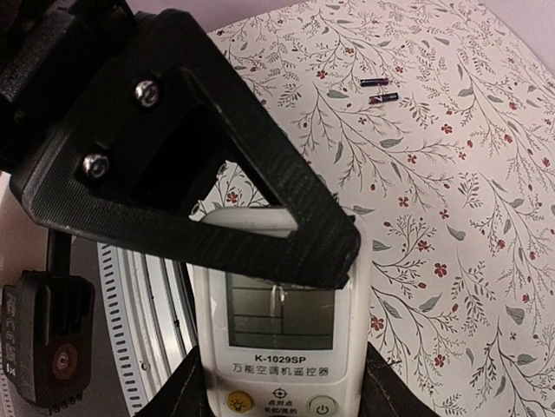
Prompt: If I'm looking through this camera, how far away is pixel (118, 373)?
a. 82 mm
b. 202 mm
c. 129 mm
d. 317 mm
Response: d.

Prompt: Estimate the distance between the camera and pixel (386, 89).
a. 192 mm
b. 401 mm
Response: b.

Prompt: Depth reading at pixel (319, 215)?
a. 68 mm
b. 142 mm
c. 296 mm
Response: a.

Prompt: Say which is nearer to the lens: pixel (150, 85) or pixel (461, 266).
a. pixel (150, 85)
b. pixel (461, 266)
Response: a.

Prompt: Guess how far pixel (528, 260) is from the lens.
a. 278 mm
b. 423 mm
Response: a.

Prompt: Tell me the distance between pixel (150, 85) and pixel (386, 89).
a. 414 mm
b. 213 mm
c. 109 mm
d. 808 mm
Response: a.

